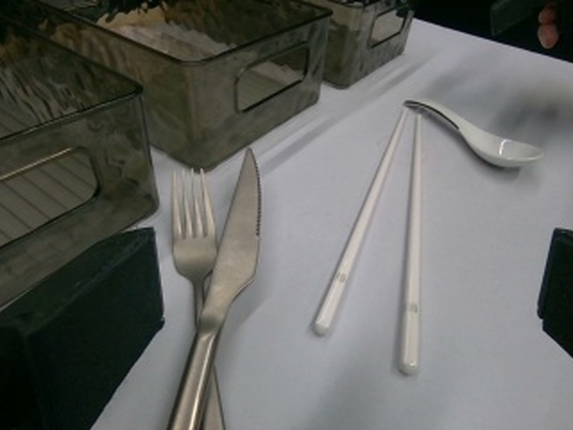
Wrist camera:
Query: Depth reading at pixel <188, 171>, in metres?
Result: I'd estimate 0.269 m.
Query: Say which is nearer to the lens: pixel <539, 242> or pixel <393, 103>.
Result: Pixel <539, 242> is nearer.
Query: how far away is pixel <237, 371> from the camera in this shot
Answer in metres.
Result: Close to 0.172 m.
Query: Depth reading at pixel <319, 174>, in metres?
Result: About 0.276 m.
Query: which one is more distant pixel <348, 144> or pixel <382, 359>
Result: Pixel <348, 144> lies farther out.
